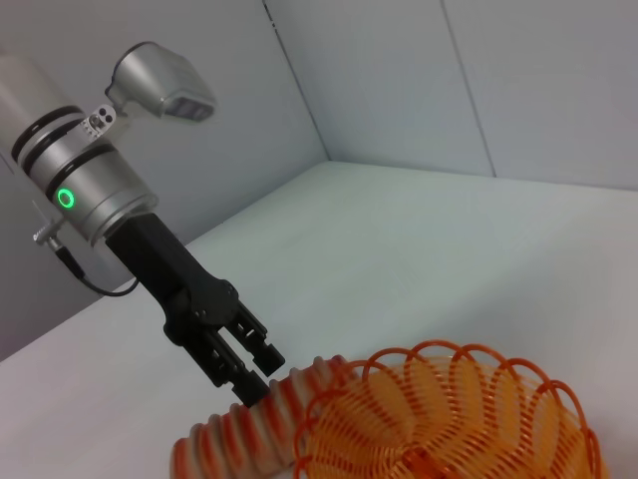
measured distance the basket at pixel (x=450, y=420) to the point at (x=74, y=44):
69.4 centimetres
more remote of the basket at pixel (x=450, y=420) and the point at (x=531, y=304):
The point at (x=531, y=304)
depth to the point at (x=528, y=38):
50.5 centimetres
distance camera to the point at (x=298, y=326):
54.6 centimetres
